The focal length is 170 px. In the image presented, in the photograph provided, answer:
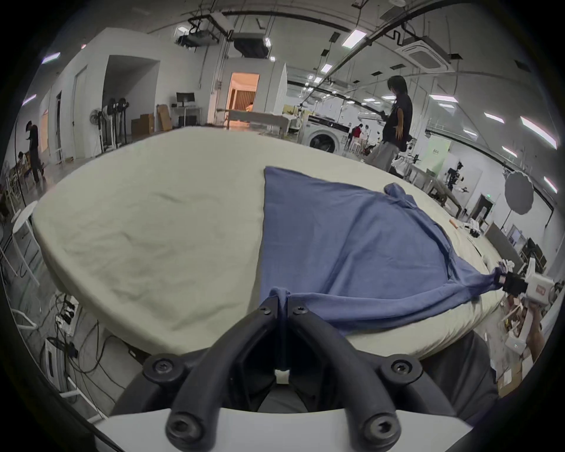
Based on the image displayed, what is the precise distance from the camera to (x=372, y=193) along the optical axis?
0.487 metres

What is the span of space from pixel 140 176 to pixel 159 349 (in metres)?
0.382

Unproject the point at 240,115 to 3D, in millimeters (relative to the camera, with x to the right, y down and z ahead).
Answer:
(-530, -1392, 1748)

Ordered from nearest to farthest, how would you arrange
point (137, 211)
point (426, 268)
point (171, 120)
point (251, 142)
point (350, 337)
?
point (350, 337) < point (137, 211) < point (426, 268) < point (251, 142) < point (171, 120)

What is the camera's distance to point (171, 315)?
0.404 feet

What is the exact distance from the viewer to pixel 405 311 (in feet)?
0.441

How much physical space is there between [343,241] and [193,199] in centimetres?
27.1

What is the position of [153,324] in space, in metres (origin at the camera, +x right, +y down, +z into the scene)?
(-0.123, 0.093, 0.109)

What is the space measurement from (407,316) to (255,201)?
29.9 centimetres

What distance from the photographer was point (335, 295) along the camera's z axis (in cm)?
18.4

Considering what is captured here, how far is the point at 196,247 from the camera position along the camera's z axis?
0.193 metres

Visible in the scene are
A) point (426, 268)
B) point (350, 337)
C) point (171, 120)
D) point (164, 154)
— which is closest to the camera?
point (350, 337)

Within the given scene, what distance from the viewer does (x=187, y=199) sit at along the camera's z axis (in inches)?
10.41

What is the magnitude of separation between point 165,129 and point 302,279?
5.894 meters

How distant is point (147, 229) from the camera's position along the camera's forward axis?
0.622 ft

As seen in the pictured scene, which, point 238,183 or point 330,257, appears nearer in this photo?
point 330,257

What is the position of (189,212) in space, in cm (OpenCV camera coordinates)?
(-14.9, -2.2, 24.0)

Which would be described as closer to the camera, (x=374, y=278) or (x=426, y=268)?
(x=374, y=278)

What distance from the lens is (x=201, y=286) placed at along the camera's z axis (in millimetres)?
158

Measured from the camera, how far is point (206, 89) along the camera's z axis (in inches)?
170.56

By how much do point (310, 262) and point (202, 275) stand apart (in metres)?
0.136

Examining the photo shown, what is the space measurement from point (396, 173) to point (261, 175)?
5338 mm

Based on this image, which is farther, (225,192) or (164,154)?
(164,154)
